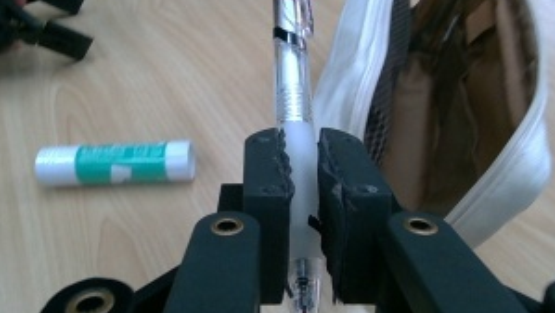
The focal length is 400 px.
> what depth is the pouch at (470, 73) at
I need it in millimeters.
Maybe 223 mm.
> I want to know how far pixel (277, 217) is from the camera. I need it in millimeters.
Pixel (277, 217) sits about 77 mm away.
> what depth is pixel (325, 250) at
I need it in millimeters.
Maybe 89 mm.
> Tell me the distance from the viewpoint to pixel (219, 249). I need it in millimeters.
It's 65 mm away.
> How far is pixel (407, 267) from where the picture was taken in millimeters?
It's roughly 63 mm from the lens.
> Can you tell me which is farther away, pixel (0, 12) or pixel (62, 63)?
My answer is pixel (62, 63).
